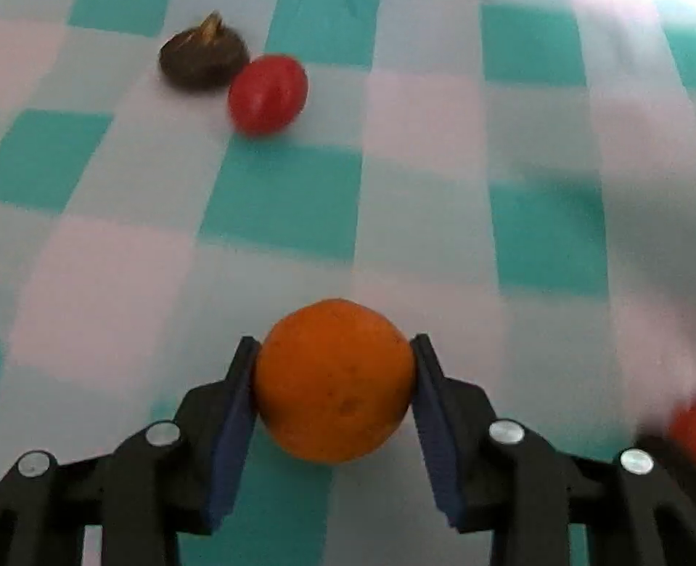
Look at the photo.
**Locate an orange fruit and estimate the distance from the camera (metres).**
(332, 379), 0.10 metres

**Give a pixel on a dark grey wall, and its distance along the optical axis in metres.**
I can't find the dark grey wall in this picture.

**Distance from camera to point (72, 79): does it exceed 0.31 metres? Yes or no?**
no

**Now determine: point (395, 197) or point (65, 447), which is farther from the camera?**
point (395, 197)

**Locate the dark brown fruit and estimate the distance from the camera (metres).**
(201, 54), 0.16 metres

